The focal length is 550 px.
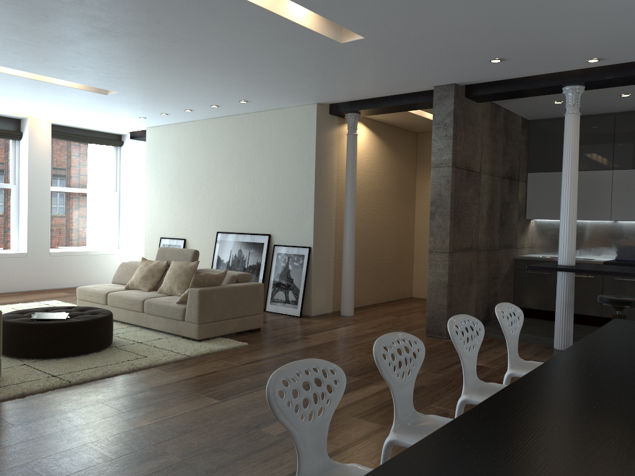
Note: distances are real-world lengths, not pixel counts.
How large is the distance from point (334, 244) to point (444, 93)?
2733 millimetres

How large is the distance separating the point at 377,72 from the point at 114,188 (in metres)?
7.06

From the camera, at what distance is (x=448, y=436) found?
1617 millimetres

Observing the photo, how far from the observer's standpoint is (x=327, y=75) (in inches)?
244

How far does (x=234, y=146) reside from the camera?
28.5 ft

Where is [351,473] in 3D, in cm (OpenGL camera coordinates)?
(13, -86, -201)

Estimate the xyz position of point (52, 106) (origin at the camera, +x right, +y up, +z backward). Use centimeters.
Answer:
(-404, 201, -839)

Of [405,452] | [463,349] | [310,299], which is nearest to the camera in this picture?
[405,452]

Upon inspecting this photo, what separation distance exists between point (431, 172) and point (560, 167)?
281cm

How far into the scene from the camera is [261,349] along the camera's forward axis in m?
5.71

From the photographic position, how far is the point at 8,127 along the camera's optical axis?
9.48 meters

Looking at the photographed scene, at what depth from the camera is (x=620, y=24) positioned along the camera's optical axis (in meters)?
4.42

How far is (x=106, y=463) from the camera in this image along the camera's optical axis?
9.85 ft

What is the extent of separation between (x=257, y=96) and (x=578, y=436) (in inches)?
253

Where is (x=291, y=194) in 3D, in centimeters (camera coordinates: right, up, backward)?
(-38, 62, -797)

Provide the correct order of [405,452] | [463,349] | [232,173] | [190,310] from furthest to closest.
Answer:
[232,173]
[190,310]
[463,349]
[405,452]

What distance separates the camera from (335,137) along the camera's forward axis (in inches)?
316

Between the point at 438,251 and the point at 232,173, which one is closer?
the point at 438,251

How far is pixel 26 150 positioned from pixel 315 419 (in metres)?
9.31

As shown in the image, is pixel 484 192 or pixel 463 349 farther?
pixel 484 192

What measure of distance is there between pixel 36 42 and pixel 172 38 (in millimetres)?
1379

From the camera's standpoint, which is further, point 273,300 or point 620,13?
point 273,300

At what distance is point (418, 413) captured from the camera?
8.54 feet
